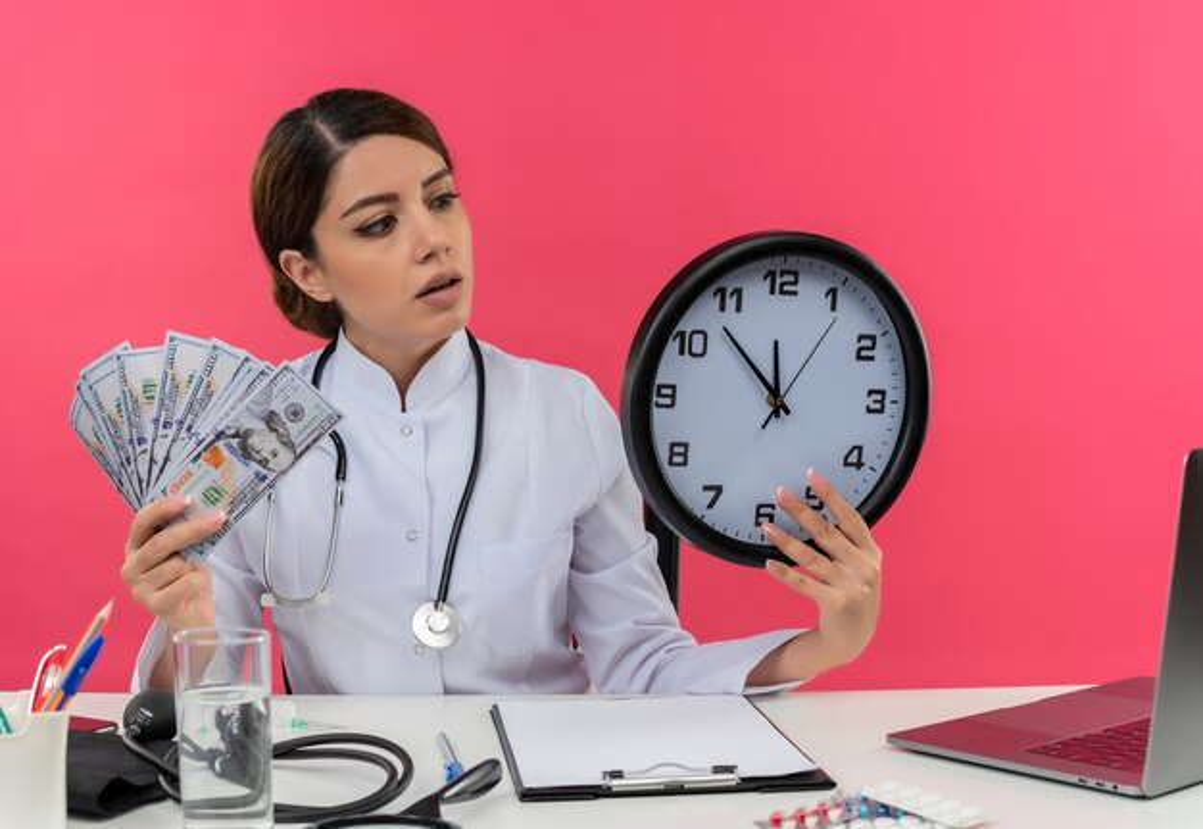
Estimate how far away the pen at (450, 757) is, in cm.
144.5
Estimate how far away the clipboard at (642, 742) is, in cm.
146.1
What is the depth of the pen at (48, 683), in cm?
129.8
